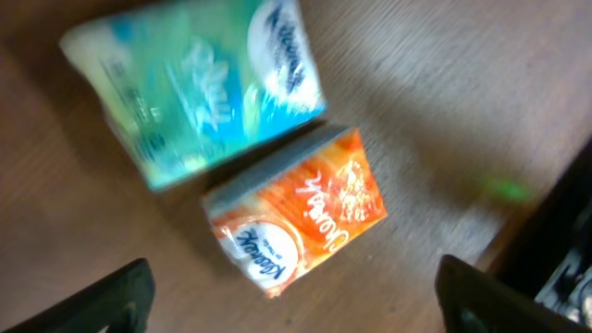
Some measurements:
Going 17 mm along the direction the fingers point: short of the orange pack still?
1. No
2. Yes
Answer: 2
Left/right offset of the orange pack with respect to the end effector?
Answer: 3 mm to the left
